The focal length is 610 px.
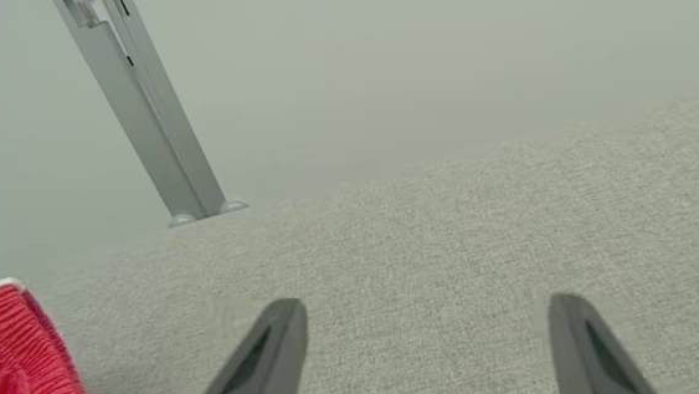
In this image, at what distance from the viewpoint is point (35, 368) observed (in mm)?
221

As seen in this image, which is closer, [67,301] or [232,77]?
[67,301]

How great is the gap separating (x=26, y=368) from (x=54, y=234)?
0.626 meters

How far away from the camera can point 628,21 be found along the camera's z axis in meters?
0.672

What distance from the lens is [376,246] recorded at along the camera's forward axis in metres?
0.335

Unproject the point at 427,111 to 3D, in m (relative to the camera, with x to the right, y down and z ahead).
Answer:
(0.092, -0.098, 0.719)

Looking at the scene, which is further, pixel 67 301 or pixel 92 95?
pixel 92 95

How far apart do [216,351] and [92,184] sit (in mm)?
540

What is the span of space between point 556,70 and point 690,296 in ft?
1.657

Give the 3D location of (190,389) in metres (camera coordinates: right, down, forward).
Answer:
(-0.070, 0.085, 0.270)

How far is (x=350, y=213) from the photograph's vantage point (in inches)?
15.23

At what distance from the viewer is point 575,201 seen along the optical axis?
12.58 inches

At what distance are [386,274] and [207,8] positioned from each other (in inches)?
18.06

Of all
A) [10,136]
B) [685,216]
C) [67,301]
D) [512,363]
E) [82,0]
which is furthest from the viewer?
[10,136]

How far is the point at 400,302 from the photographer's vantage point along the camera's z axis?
283 millimetres

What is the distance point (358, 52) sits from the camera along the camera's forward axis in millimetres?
690

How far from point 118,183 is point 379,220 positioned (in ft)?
1.630

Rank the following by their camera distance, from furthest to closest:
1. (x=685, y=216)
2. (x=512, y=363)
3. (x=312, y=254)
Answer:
(x=312, y=254)
(x=685, y=216)
(x=512, y=363)

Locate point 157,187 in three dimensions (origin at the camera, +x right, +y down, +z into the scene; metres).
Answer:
(-0.230, -0.010, 0.769)

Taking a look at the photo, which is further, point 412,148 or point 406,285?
point 412,148

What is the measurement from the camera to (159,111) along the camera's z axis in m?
0.723

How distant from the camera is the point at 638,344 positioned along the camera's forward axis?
221 mm

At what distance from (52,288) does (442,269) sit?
264 mm
